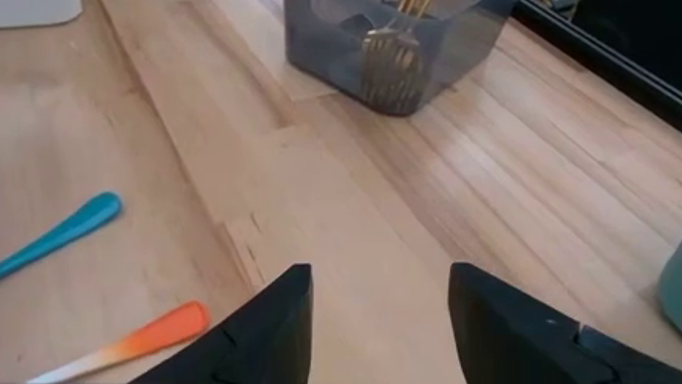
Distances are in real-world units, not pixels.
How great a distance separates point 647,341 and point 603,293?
0.104ft

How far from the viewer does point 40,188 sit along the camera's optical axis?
0.908ft

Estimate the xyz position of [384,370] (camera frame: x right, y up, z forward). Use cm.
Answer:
(2.0, -8.2, 23.0)

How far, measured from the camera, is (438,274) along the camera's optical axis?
274mm

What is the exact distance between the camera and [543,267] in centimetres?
28.9

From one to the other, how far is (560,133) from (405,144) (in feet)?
0.434

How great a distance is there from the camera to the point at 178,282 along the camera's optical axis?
0.247m

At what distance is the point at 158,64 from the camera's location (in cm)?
37.9

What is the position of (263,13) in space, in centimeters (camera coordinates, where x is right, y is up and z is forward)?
(-7.1, 16.4, 46.1)

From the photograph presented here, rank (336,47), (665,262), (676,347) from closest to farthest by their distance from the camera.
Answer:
(676,347) → (665,262) → (336,47)

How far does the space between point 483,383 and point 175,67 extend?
0.351m

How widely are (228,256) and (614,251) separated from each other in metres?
0.233

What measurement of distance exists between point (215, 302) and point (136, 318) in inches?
1.42

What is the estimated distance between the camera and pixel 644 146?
396 mm

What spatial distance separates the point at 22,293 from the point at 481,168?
279 mm

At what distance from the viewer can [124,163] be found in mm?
300

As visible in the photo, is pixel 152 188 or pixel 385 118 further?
pixel 385 118

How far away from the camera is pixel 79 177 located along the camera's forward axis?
0.286m

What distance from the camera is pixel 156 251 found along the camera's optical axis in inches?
10.18

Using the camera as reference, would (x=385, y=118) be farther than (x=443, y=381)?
Yes

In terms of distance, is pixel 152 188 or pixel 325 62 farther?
pixel 325 62

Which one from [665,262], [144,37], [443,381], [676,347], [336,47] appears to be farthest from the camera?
[144,37]

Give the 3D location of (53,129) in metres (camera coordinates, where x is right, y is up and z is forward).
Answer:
(-0.181, 0.039, 0.313)
